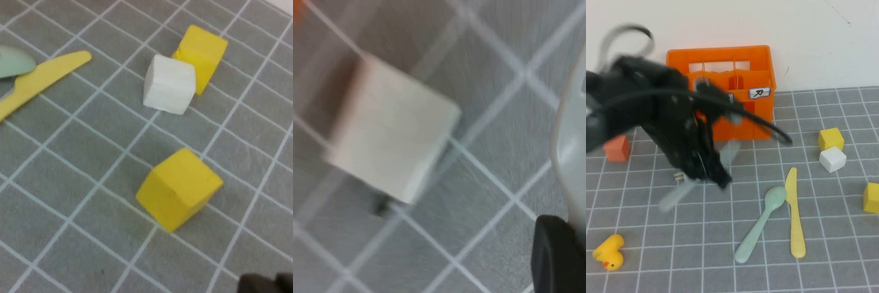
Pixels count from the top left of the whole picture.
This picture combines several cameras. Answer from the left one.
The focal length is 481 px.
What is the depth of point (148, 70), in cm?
39.8
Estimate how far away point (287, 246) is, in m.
0.344
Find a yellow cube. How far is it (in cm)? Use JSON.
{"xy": [179, 189], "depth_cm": 30.4}
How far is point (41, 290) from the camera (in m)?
0.284
